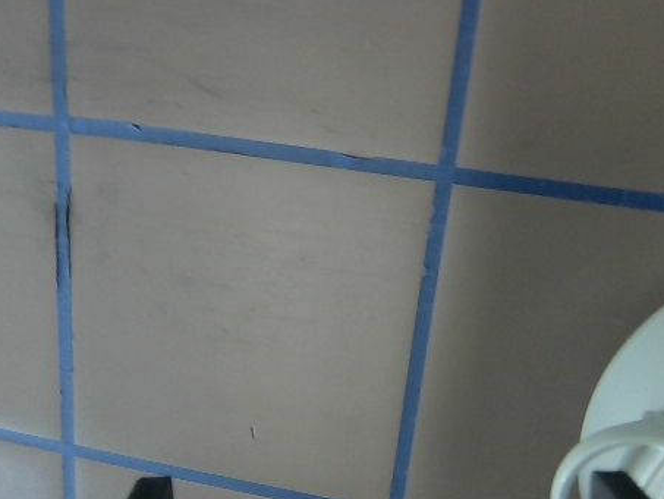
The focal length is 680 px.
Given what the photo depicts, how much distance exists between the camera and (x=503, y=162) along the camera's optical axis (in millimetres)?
383

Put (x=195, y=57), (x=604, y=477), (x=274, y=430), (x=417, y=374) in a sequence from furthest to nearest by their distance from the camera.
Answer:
(x=274, y=430), (x=417, y=374), (x=195, y=57), (x=604, y=477)

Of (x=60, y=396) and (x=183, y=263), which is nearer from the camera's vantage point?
(x=183, y=263)

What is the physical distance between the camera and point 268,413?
45.8 centimetres

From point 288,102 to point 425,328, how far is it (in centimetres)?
16.0

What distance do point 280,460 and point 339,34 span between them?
0.282 m

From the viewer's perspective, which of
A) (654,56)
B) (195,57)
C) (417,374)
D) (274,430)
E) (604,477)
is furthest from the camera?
(274,430)

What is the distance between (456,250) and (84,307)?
0.252 m

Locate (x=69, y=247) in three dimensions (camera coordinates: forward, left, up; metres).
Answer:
(0.448, 0.174, 0.001)

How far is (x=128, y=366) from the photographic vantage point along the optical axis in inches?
18.38

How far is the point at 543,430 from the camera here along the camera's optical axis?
0.425 metres

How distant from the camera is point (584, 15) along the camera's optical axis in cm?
35.4

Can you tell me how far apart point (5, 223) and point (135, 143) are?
4.48 inches

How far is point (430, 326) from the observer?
0.419 m

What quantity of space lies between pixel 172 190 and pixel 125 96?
63mm

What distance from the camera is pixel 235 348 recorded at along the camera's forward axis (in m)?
0.448

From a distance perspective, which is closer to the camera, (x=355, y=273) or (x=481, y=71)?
(x=481, y=71)

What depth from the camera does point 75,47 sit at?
0.407 meters

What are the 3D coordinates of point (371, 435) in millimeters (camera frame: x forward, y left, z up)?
(449, -26, -122)

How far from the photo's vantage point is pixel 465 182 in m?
0.390

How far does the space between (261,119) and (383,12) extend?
3.64 inches

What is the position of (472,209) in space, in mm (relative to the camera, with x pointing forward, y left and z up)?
(393, -81, 23)

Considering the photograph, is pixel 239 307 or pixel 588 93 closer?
pixel 588 93
